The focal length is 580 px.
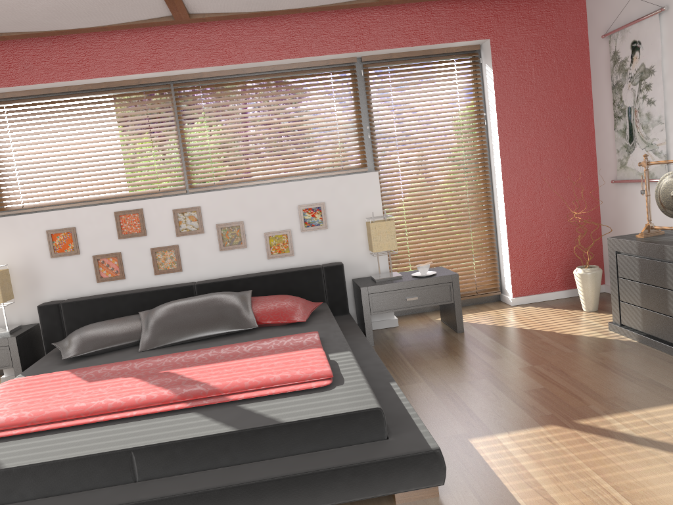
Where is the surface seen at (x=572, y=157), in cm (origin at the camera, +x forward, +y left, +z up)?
(466, -189, 76)

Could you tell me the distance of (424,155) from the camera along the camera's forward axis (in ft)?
15.4

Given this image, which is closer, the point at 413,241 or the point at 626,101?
the point at 626,101

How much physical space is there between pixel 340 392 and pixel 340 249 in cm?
212

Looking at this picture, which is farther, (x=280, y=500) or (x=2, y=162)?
(x=2, y=162)

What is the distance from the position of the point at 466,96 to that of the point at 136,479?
147 inches

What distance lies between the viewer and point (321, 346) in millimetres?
3005

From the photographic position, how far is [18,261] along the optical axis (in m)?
4.15

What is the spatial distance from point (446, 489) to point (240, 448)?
769mm

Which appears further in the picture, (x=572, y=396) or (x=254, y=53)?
(x=254, y=53)

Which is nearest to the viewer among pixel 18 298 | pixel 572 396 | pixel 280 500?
pixel 280 500

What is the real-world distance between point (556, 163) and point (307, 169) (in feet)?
6.54

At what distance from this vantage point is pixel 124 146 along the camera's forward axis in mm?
4429

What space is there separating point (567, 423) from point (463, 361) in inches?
39.7

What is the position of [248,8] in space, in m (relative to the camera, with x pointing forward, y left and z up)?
(3.86, 0.59, 1.61)

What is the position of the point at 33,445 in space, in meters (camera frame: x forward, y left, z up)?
(2.22, 1.15, -0.73)

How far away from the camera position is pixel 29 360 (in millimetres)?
3941

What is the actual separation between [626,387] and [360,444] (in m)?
1.49

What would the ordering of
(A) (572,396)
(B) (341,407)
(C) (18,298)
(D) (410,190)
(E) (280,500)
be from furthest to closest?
(D) (410,190) → (C) (18,298) → (A) (572,396) → (B) (341,407) → (E) (280,500)

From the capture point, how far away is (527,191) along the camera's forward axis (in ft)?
15.2

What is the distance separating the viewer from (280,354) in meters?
2.86

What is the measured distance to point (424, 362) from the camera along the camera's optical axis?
11.7 ft

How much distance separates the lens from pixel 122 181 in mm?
4445
